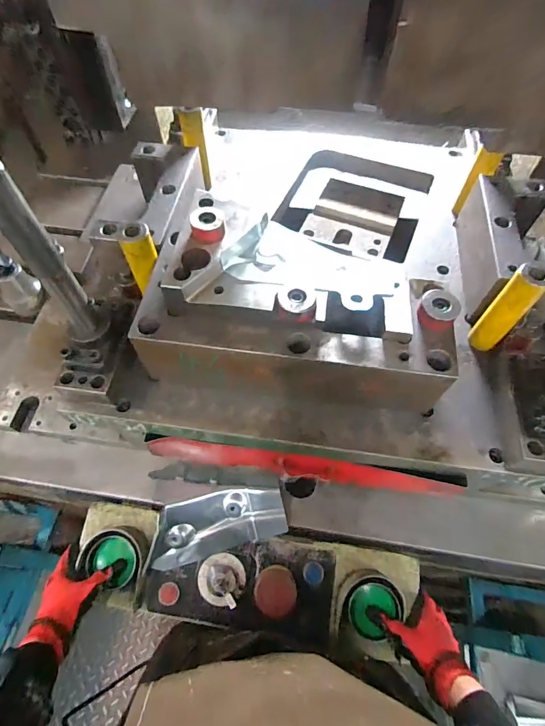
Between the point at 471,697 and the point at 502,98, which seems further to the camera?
the point at 471,697

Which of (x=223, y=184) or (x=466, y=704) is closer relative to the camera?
(x=466, y=704)

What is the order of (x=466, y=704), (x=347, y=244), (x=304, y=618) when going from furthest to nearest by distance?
(x=347, y=244)
(x=304, y=618)
(x=466, y=704)

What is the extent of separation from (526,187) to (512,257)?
158mm

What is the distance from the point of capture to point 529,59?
170 millimetres

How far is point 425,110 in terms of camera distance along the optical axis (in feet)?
0.62

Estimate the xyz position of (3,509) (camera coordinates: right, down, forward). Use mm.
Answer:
(-620, 338, 897)

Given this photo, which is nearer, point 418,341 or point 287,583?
point 418,341

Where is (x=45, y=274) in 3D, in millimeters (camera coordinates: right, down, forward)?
(-230, -90, 394)

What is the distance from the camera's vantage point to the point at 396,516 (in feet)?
1.91

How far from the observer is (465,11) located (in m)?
0.16

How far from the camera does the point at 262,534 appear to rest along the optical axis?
0.57 meters

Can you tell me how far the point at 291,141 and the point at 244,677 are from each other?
0.90 meters

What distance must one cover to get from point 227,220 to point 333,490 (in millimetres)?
408

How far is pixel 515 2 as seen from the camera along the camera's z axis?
0.15 m

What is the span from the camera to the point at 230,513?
57.6 cm

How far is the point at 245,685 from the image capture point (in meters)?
0.29

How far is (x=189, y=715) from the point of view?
25.6 centimetres

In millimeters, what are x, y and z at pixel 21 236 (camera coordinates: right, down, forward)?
(-231, -117, 359)

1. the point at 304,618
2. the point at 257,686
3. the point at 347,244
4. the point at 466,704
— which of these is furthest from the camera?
the point at 347,244

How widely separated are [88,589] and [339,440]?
0.38 meters

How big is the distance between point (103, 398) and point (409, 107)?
439 millimetres

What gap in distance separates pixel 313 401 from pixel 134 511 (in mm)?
329
